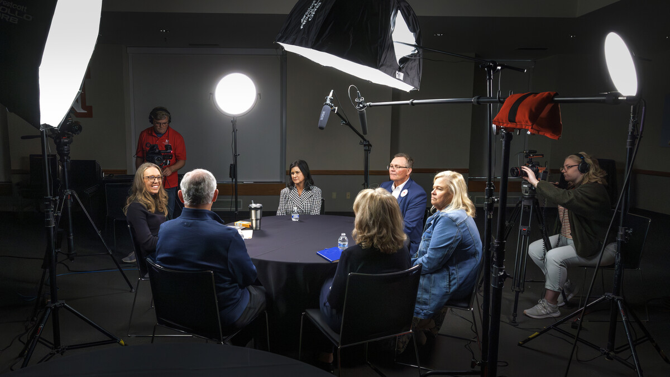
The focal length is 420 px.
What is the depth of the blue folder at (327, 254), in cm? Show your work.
Opposite edges: (317, 254), (342, 250)
True span across the view ≈ 13.6 cm
Span in the image = √((342 − 317)² + (254 − 250)²) = 25 px
Depth = focal length × true span ÷ span in the image = 420 × 13.6 ÷ 25 = 228.5 cm
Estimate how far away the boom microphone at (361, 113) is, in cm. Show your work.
Opposite edges: (356, 91), (367, 133)
True span across the view ≈ 33.8 cm
Span in the image = √((367 − 356)² + (133 − 91)²) = 43 px
Depth = focal length × true span ÷ span in the image = 420 × 33.8 ÷ 43 = 330.1 cm
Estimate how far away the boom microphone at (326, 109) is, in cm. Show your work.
Opposite edges: (333, 90), (320, 129)
True span across the view ≈ 34.0 cm
Span in the image = √((333 − 320)² + (129 − 90)²) = 41 px
Depth = focal length × true span ÷ span in the image = 420 × 34.0 ÷ 41 = 348.3 cm
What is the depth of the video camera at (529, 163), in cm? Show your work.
Opposite edges: (509, 171), (547, 171)
True span across the view ≈ 28.5 cm
Span in the image = 547 − 509 = 38 px
Depth = focal length × true span ÷ span in the image = 420 × 28.5 ÷ 38 = 315.0 cm
